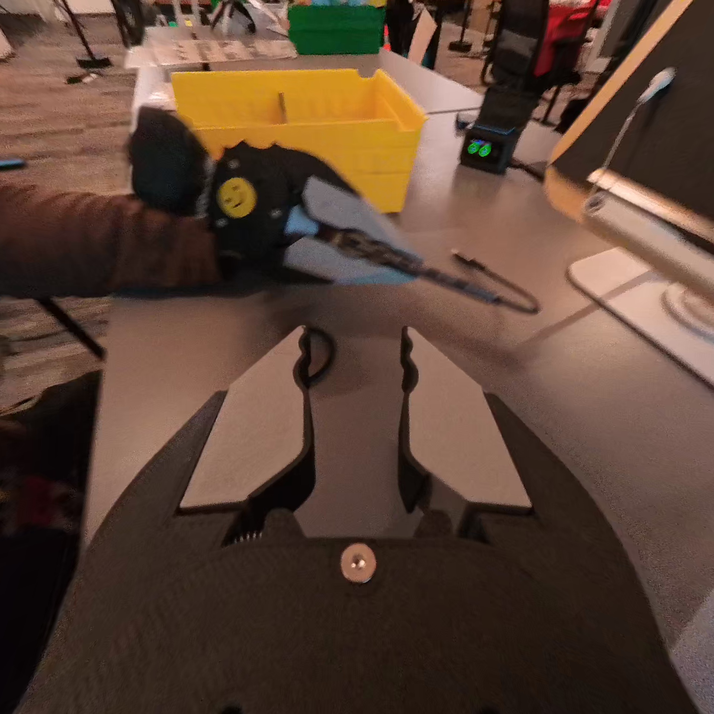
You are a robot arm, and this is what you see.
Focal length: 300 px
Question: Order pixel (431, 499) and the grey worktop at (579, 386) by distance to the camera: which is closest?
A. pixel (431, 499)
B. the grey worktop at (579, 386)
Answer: A

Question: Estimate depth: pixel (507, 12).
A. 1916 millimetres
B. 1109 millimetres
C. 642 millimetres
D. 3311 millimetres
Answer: A

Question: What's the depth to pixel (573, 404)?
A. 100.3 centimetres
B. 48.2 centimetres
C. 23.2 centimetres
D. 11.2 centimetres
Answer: C

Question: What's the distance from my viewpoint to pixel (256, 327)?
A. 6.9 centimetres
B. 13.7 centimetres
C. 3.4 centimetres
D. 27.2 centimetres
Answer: D

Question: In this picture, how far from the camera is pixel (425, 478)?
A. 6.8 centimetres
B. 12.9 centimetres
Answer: A

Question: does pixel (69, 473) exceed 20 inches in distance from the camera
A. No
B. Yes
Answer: A

